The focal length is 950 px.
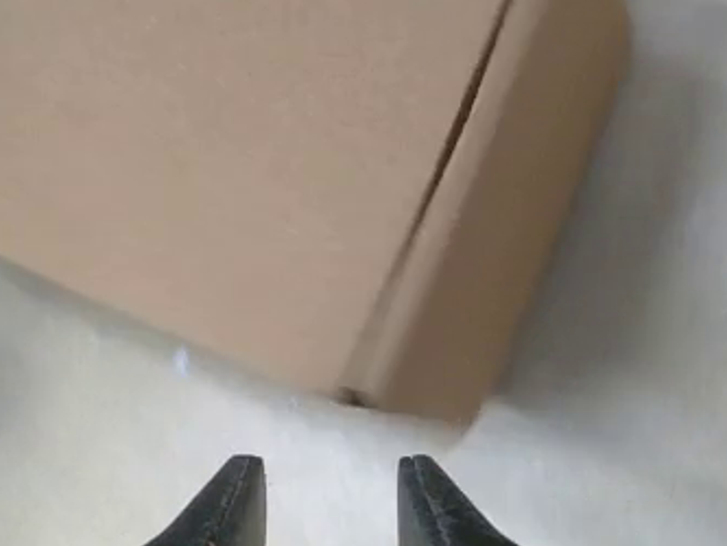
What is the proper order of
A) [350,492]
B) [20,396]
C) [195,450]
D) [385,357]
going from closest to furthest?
[385,357], [350,492], [195,450], [20,396]

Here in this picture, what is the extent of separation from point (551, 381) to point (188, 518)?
4.52 inches

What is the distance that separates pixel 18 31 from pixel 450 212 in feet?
0.367

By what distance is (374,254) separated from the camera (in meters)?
0.159

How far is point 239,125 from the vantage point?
177 millimetres

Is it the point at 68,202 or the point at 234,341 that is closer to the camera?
the point at 234,341

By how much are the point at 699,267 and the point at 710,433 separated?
0.034 meters

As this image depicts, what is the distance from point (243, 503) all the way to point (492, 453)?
0.108m

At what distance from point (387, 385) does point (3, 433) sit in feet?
0.612

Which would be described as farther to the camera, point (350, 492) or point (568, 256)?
point (350, 492)

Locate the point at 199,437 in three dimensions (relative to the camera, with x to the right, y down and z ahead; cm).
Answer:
(-4.5, 4.5, 25.6)

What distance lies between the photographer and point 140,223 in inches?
7.26

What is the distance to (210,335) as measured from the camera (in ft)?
0.563

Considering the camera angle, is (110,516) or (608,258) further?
(110,516)

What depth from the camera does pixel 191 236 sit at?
0.583 feet

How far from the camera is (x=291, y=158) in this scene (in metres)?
0.170

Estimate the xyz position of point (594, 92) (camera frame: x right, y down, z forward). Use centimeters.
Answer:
(4.6, -3.5, 19.4)

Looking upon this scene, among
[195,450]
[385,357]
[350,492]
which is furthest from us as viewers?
[195,450]

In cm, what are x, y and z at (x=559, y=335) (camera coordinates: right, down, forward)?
(4.3, 1.4, 20.8)

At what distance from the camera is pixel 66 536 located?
0.281 m

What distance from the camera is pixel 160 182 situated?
18.4cm

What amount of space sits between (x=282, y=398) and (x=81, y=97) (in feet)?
0.296

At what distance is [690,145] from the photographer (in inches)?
7.73
